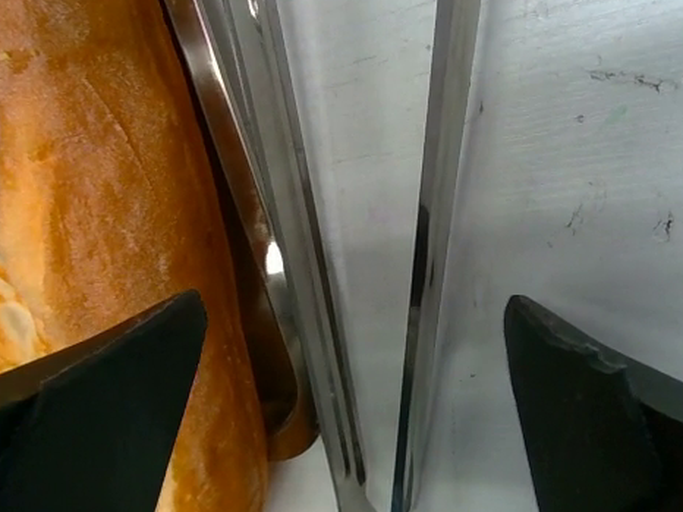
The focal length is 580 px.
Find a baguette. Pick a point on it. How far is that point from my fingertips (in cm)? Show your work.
Where the fingertips would meet: pixel (352, 308), depth ~ 14.9 cm
Baguette: pixel (35, 12), depth ~ 14.2 cm
Forward = object depth - fingertip depth = 14.2 - 14.9 = -0.7 cm
Right of the fingertips ~ -7.9 cm
Down from the fingertips ~ -7.4 cm
Straight-line distance = sqrt(forward**2 + right**2 + down**2) = sqrt((-0.7)**2 + (-7.9)**2 + (-7.4)**2) = 10.8 cm
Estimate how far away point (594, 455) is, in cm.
9.2
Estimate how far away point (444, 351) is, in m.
0.177
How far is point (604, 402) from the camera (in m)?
0.089
